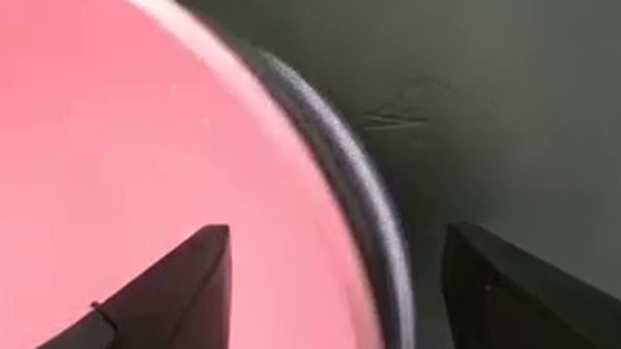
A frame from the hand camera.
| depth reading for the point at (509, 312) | 8.4cm |
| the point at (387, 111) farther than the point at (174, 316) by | 16.4cm |
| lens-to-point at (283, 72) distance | 24.1cm |
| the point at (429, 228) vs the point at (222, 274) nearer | the point at (222, 274) |
